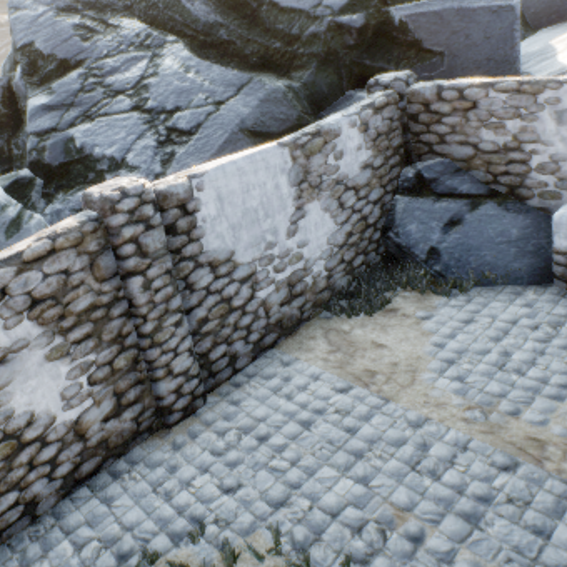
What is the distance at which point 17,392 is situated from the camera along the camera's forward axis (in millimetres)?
5663

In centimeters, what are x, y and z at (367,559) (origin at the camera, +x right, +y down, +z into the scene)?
(68, 240, 547)

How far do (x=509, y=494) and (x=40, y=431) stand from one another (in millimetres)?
4816

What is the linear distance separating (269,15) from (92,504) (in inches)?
434

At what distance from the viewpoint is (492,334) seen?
8.12m

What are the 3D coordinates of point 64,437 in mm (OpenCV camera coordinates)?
(-2567, 1753, 6231)

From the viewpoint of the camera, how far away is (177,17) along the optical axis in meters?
12.9

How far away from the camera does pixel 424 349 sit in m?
8.02

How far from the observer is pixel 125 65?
1188 centimetres

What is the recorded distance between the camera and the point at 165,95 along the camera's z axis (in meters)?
10.8

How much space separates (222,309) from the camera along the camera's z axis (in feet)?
24.9

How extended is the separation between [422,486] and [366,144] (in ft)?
17.6

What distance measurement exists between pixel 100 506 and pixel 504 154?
785cm

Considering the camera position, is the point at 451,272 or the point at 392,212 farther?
the point at 392,212

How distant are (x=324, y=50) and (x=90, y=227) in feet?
26.3

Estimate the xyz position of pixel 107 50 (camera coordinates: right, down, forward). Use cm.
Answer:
(-447, -593, 1235)

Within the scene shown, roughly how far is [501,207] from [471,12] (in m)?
4.37

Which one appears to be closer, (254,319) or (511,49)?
(254,319)

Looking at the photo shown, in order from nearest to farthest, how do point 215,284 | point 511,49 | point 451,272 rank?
point 215,284 < point 451,272 < point 511,49

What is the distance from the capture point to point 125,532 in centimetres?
594

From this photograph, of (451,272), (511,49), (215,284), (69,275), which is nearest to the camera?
(69,275)

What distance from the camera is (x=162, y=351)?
6.81m

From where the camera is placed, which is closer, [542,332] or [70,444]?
[70,444]
